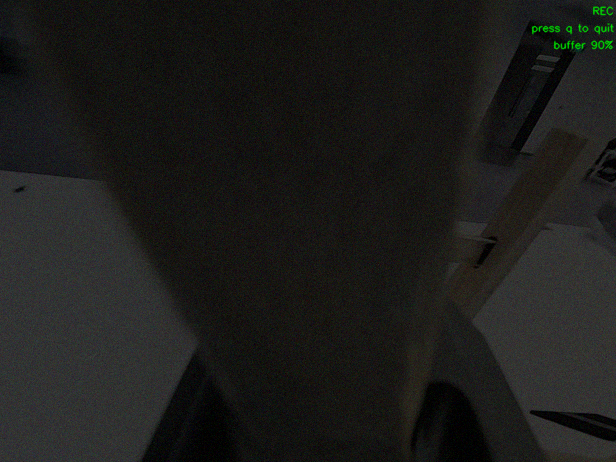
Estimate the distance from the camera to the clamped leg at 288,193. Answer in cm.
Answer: 4.4 cm
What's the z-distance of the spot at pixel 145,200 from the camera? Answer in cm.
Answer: 4.5 cm
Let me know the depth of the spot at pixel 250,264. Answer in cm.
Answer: 4.8 cm
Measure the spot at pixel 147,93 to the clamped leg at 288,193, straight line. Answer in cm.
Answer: 2.3 cm
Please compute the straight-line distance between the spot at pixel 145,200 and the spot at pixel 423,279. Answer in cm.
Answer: 4.6 cm
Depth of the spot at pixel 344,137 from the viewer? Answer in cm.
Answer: 4.1 cm
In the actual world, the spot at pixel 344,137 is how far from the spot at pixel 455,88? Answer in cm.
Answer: 1.6 cm
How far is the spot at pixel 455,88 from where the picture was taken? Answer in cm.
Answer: 3.9 cm
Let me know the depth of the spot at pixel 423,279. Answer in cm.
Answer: 4.9 cm
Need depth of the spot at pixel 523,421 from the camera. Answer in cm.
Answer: 5.2 cm
